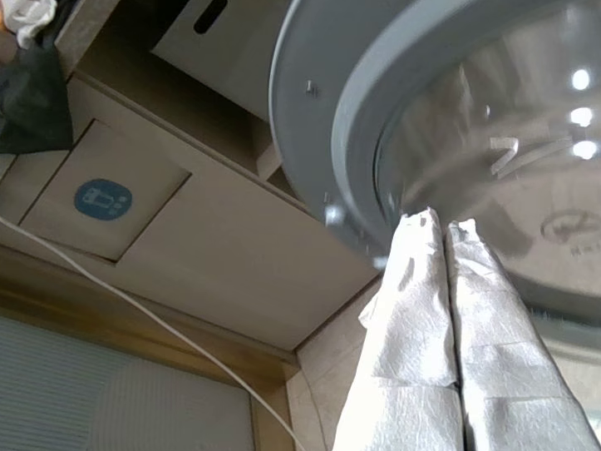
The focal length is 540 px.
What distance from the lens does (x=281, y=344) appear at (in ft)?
5.192

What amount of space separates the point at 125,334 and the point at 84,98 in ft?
1.964

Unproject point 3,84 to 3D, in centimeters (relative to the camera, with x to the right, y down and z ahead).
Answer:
(-51.4, -24.6, 107.0)

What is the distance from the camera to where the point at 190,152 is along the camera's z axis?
1.167m

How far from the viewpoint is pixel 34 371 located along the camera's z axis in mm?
1242

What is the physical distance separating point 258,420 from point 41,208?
725 mm

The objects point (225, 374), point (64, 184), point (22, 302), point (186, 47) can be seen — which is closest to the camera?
point (186, 47)

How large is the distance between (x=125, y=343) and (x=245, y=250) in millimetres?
374

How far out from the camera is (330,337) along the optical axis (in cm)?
147.0

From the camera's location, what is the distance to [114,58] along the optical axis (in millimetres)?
1174

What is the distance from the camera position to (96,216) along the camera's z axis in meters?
1.261

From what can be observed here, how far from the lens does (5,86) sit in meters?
1.082

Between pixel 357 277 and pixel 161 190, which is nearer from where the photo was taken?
pixel 161 190

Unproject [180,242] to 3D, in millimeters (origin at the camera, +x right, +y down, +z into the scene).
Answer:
(-270, 40, 1320)

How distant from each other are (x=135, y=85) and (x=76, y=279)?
0.509m

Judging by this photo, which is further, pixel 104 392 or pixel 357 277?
pixel 357 277

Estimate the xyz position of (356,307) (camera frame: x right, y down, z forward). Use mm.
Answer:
(151, 217, 1437)

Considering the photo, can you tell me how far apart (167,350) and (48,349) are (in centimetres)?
26.7

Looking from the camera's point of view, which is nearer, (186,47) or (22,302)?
(186,47)

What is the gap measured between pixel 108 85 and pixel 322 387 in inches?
33.49

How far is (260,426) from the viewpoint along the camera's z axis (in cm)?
143.5

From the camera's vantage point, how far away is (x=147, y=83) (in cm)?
118.6

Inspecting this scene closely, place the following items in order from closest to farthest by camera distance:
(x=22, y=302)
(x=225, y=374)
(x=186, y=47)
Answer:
(x=186, y=47), (x=22, y=302), (x=225, y=374)
